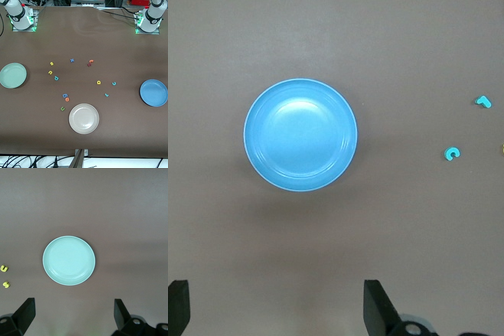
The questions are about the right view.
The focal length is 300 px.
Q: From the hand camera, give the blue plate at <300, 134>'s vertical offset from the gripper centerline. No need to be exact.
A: up 10 centimetres
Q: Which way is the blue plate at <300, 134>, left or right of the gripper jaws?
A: right
